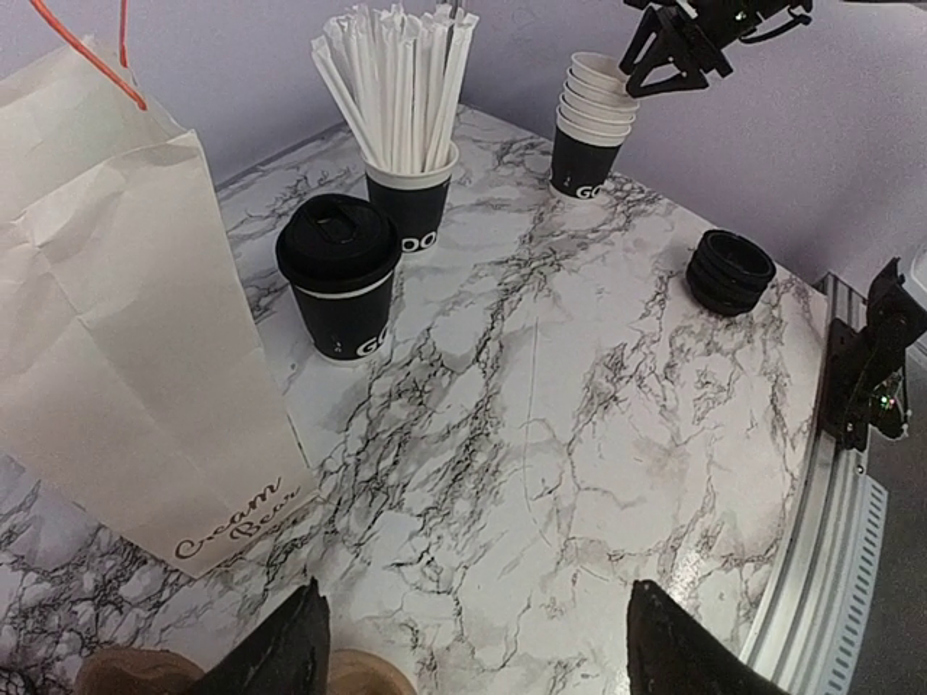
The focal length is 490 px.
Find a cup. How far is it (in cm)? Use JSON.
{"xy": [339, 249], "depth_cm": 30.4}
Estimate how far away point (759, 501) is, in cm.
35.8
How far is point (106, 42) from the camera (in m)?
0.321
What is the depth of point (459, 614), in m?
0.288
